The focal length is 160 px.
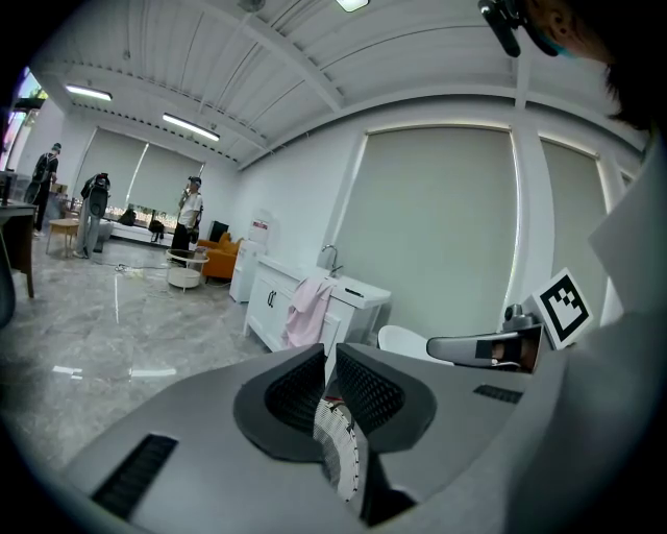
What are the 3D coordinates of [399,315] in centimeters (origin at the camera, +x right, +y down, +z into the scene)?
(54.1, 38.0, 115.9)

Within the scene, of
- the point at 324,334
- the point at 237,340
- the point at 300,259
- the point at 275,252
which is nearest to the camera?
the point at 324,334

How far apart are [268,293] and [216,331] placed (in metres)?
0.718

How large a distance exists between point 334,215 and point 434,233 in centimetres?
94.0

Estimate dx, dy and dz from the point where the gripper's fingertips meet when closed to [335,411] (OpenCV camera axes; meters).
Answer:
(0.006, 0.461, 0.336)

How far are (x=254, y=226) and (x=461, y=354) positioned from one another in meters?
2.291

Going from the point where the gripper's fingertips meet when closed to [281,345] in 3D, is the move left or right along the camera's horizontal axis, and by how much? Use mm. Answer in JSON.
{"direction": "left", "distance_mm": 346}

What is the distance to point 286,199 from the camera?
81.67 inches

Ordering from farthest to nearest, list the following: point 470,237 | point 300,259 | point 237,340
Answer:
point 300,259 > point 237,340 > point 470,237

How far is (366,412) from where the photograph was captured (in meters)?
0.072

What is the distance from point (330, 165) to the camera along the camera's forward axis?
1.654m

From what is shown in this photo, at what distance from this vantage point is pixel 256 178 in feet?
9.790

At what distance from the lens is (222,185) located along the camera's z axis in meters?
3.608

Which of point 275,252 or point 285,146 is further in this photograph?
point 285,146

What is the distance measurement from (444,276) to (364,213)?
0.918 metres

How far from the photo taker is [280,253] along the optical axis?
193.3 cm

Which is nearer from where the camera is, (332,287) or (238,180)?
(332,287)

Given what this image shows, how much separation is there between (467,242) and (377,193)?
0.907 metres

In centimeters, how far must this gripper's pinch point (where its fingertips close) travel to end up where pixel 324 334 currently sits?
74.2

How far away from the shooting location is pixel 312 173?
6.022ft

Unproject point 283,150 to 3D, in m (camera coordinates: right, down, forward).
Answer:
(-0.882, -2.193, 2.496)

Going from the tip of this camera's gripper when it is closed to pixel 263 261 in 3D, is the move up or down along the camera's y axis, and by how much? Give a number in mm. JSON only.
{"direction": "up", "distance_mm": 104}

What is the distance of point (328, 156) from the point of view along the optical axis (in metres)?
1.702

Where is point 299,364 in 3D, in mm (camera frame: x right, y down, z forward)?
(-18, 57, 83)

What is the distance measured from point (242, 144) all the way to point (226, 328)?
3.947 meters

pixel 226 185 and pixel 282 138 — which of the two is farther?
pixel 226 185

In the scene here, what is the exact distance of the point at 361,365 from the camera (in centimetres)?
8.2
